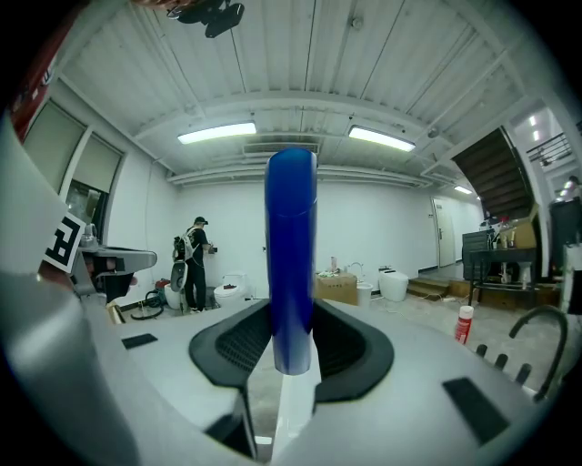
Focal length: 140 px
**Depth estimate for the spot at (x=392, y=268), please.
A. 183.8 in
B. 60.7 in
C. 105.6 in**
C

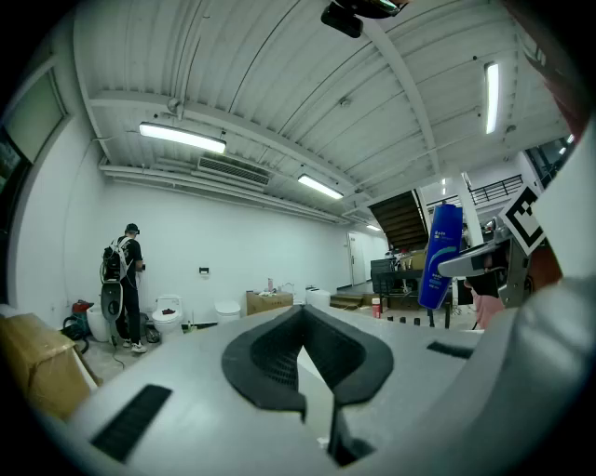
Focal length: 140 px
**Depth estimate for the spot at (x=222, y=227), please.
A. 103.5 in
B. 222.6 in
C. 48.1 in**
A

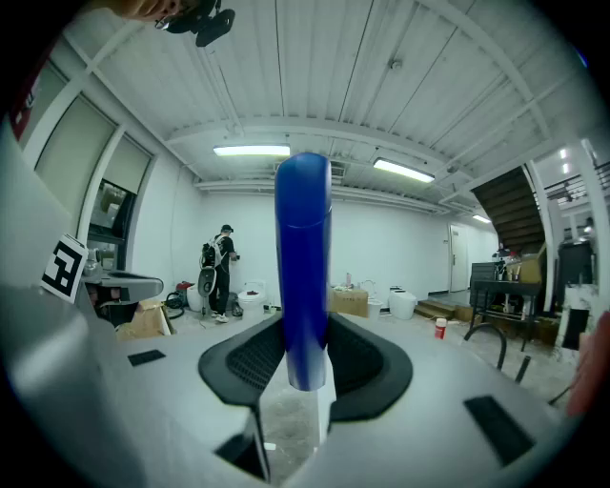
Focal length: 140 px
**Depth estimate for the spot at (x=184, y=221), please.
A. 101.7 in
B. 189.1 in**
A

